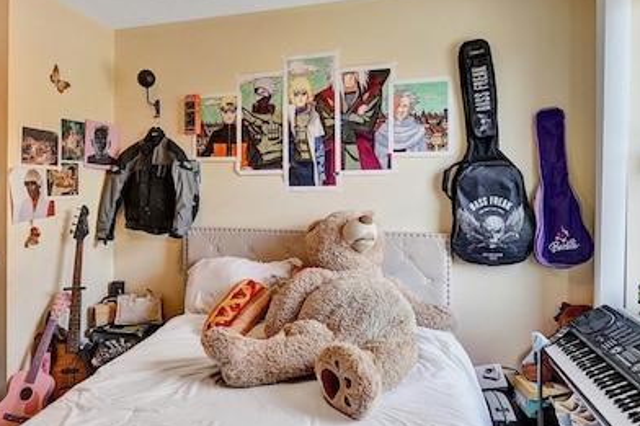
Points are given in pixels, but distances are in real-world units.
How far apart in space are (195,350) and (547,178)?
190 centimetres

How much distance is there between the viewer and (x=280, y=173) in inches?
97.6

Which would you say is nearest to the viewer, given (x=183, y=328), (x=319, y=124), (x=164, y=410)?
(x=164, y=410)

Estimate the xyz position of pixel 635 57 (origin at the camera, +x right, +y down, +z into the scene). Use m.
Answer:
(1.35, -0.69, 1.96)

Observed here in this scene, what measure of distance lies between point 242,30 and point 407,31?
97 centimetres

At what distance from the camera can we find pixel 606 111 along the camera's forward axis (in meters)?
1.97

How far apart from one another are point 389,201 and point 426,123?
0.47 m

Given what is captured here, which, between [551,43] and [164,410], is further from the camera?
[551,43]

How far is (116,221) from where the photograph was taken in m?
2.65

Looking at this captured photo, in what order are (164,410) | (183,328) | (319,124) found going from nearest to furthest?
(164,410), (183,328), (319,124)

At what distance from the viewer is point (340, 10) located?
2360 mm

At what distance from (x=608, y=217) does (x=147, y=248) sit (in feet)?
8.19

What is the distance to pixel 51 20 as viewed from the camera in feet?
6.82

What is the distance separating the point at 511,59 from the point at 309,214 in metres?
1.35

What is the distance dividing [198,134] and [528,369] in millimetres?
2187

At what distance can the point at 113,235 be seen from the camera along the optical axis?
8.59ft

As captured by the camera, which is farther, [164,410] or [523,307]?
[523,307]

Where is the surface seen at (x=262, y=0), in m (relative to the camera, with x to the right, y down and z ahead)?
(-0.35, -1.22, 2.28)

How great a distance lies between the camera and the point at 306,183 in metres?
2.46

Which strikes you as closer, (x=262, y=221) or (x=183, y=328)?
(x=183, y=328)

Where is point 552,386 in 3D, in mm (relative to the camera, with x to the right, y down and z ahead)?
(1002, 754, 2071)

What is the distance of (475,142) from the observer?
2.28m

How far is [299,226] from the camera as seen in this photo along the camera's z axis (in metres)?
2.48
